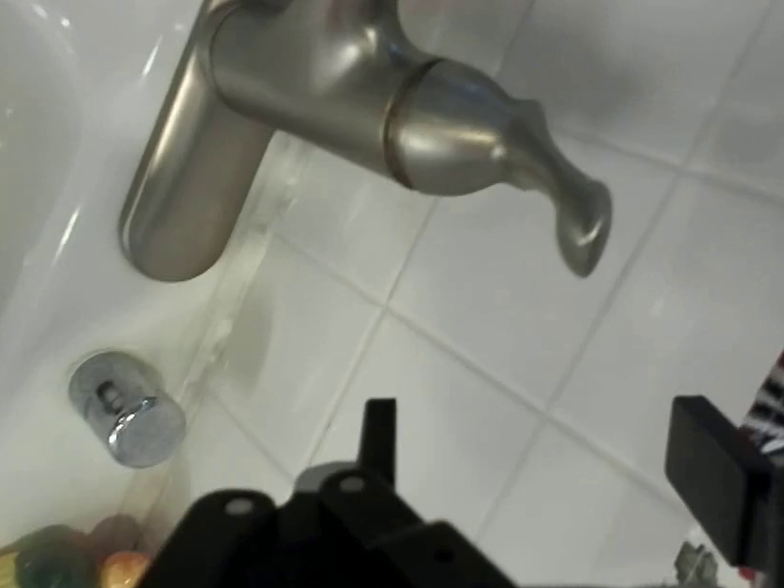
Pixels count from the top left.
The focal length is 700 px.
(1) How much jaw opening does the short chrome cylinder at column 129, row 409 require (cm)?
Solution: Around 4.2 cm.
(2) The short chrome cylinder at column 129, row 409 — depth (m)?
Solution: Around 0.358 m.
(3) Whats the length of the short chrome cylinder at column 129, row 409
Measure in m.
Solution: Around 0.073 m.
